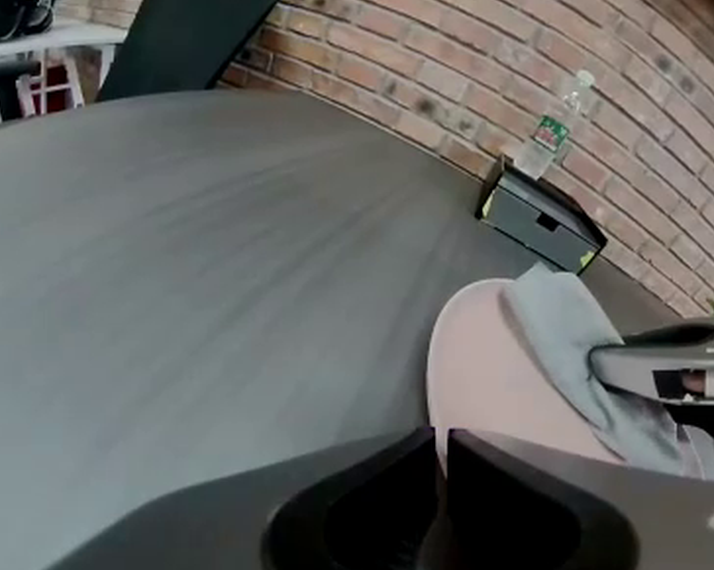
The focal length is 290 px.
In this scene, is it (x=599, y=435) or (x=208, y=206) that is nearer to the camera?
(x=599, y=435)

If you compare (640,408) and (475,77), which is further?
(475,77)

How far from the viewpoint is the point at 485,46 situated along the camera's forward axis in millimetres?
467

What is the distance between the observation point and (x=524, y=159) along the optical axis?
0.487 metres

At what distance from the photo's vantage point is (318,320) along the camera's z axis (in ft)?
0.603

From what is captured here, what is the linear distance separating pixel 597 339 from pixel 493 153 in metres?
0.530

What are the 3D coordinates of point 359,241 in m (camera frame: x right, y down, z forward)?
(0.002, -0.038, 0.262)

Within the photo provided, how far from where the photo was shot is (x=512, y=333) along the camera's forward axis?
0.196m

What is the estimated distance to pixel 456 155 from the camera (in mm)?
607

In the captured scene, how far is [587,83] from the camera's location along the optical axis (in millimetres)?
368

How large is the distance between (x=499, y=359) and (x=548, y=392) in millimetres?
46

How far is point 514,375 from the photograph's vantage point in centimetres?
17.3

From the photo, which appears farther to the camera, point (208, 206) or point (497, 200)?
point (497, 200)

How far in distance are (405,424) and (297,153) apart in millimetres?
337

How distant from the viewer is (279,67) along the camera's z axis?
67.0 cm

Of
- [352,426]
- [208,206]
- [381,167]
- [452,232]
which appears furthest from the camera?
[381,167]

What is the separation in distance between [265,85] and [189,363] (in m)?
0.806

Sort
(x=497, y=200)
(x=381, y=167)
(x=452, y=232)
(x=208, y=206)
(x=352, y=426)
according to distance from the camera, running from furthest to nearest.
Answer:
(x=381, y=167), (x=497, y=200), (x=452, y=232), (x=208, y=206), (x=352, y=426)

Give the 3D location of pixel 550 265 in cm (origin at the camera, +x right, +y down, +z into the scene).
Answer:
(29.2, -3.2, 38.7)

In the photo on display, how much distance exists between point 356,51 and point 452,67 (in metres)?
0.222

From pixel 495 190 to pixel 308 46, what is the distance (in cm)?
59.0

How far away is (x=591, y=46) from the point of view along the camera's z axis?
0.367 metres

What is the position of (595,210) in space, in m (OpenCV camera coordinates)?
(0.530, -0.180, 0.518)
